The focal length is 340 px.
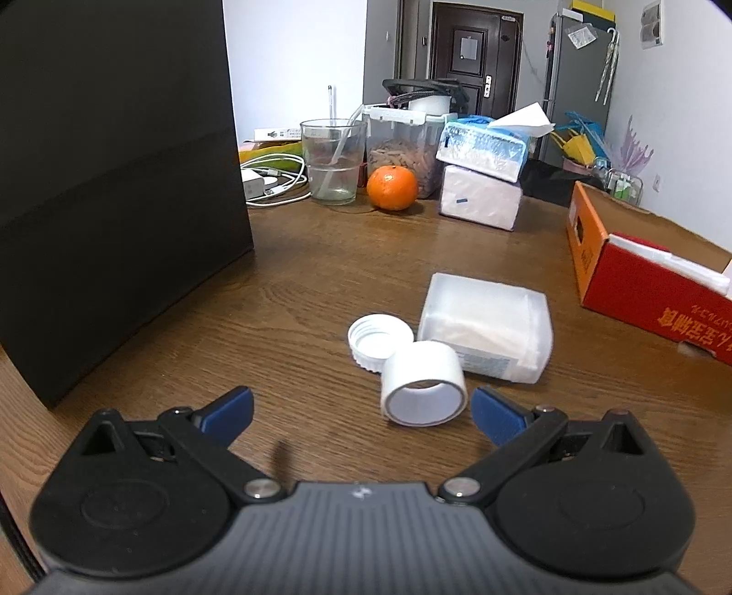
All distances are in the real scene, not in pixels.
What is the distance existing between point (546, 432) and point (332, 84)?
2875mm

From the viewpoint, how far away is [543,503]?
0.05 meters

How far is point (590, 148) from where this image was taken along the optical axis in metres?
1.87

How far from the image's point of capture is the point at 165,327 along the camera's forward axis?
24.2 cm

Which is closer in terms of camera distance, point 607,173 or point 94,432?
point 94,432

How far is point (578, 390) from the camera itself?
204mm

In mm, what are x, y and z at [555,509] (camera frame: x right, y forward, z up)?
(36, 48, -38)

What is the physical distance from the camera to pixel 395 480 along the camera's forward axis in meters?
0.16

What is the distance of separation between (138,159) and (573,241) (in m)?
0.46

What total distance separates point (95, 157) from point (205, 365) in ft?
0.54

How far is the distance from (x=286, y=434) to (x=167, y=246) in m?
0.18

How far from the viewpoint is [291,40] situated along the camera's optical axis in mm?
2142

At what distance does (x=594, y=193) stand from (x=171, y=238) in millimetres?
524

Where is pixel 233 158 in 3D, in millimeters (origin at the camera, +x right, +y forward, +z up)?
(-118, 274, 133)

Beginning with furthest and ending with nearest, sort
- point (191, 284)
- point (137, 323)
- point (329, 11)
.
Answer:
point (329, 11)
point (191, 284)
point (137, 323)

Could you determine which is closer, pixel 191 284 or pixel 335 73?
pixel 191 284

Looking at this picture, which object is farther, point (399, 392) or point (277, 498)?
point (399, 392)

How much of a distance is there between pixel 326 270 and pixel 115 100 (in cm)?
23.4

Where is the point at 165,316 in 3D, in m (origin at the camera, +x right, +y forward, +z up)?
(-0.166, 0.253, -0.009)

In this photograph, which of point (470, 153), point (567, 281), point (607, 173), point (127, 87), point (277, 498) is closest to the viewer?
point (277, 498)

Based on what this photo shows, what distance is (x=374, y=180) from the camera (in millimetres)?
407

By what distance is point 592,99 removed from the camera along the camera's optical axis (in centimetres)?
198.9

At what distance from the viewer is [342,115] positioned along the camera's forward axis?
2.45 meters
